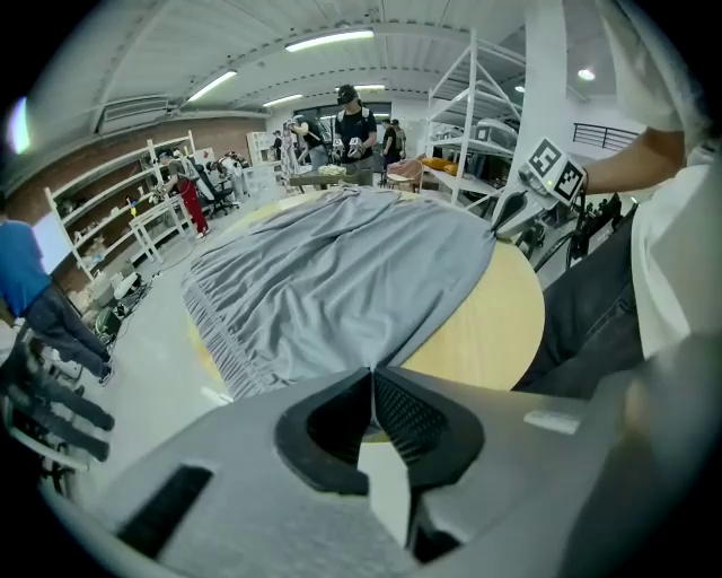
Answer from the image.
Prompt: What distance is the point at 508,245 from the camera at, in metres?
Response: About 0.26 m

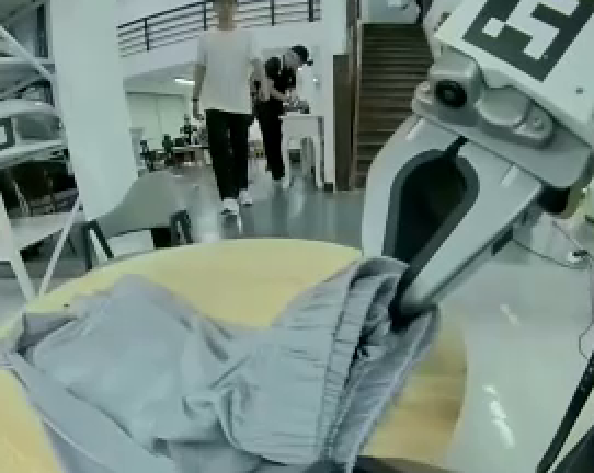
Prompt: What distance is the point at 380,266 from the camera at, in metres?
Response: About 0.16 m

